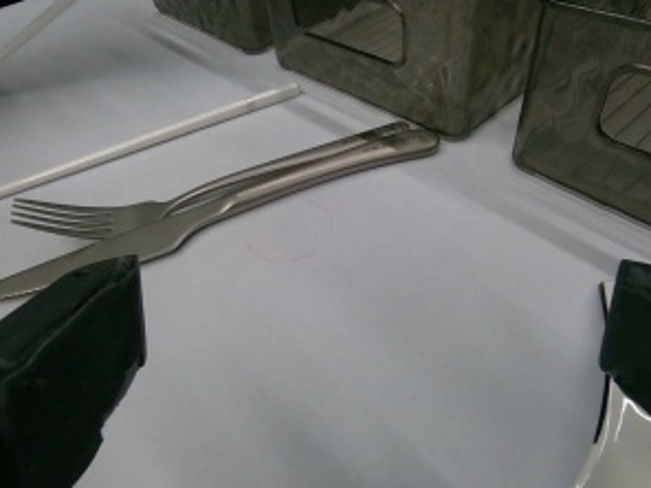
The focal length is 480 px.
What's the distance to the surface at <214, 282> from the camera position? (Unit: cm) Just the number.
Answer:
20.0
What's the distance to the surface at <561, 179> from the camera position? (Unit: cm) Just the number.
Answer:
20.9
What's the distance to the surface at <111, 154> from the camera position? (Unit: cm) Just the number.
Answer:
27.3
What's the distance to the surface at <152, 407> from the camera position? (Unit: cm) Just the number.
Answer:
16.6
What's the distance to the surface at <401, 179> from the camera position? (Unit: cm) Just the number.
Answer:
22.6
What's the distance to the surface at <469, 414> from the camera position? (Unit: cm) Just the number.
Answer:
14.9
